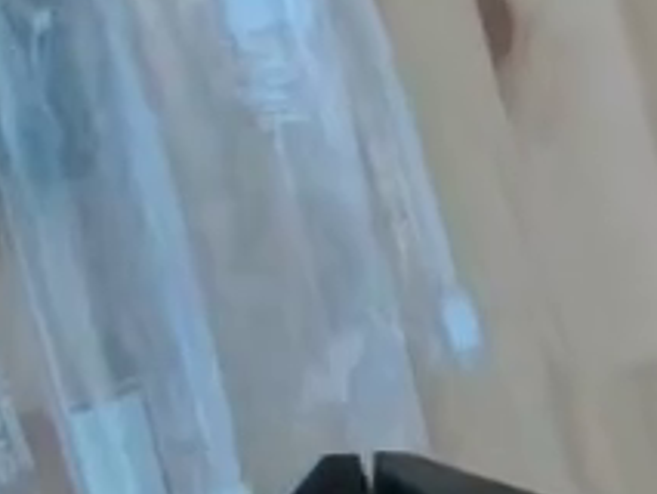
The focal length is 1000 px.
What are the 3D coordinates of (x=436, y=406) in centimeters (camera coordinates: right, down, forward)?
(3.0, 4.6, 28.6)

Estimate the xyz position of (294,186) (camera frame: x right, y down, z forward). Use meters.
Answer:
(-0.010, -0.016, 0.284)

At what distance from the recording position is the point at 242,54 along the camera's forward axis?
0.936 feet

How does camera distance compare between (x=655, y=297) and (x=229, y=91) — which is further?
(x=655, y=297)

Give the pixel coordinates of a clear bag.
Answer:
(171, 223)

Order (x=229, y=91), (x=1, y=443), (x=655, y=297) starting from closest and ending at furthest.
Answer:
(x=1, y=443) → (x=229, y=91) → (x=655, y=297)

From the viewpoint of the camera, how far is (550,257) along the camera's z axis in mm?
299

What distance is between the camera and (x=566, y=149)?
0.30 m

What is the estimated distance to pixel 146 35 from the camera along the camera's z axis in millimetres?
279

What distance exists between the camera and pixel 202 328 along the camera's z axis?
0.27m

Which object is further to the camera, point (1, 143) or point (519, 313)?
point (519, 313)

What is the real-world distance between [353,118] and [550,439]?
0.358ft

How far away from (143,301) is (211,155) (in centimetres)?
4.5

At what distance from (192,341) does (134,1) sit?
9.6 centimetres

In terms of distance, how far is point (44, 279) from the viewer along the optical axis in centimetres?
26.5

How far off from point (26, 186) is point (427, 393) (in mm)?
125

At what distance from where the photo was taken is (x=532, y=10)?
1.008 ft

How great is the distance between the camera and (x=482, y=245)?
29.5 centimetres
